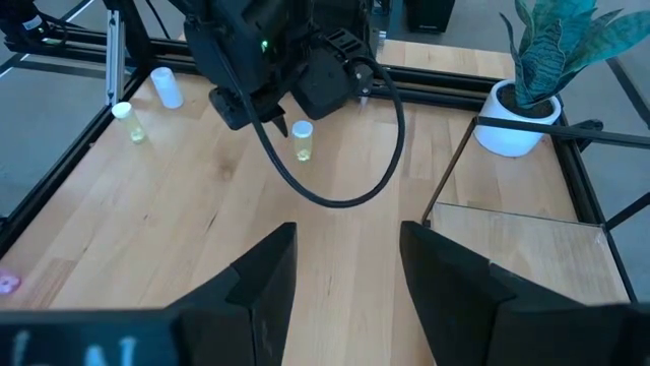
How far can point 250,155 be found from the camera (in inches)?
19.70

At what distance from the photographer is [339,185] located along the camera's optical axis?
469 millimetres

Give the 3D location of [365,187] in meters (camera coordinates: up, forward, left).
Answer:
(-0.009, 0.467, -0.060)

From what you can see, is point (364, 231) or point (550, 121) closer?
point (364, 231)

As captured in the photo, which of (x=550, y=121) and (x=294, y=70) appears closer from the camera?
(x=294, y=70)

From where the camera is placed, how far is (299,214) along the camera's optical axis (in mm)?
440

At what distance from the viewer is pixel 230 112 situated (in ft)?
1.076

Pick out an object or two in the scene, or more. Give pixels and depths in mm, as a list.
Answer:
- shelf [518,239]: 370 mm

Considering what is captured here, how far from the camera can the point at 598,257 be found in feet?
1.172

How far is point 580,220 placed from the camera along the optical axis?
0.437 m

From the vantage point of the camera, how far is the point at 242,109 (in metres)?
0.330

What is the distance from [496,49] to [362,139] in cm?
215.5

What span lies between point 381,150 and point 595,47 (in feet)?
0.926

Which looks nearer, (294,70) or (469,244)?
(294,70)

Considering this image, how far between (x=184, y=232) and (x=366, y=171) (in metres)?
0.264

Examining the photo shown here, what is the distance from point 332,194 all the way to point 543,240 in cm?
25.9

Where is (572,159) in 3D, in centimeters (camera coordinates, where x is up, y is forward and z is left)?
(3.4, 49.0, -37.7)

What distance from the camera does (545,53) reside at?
0.368 m
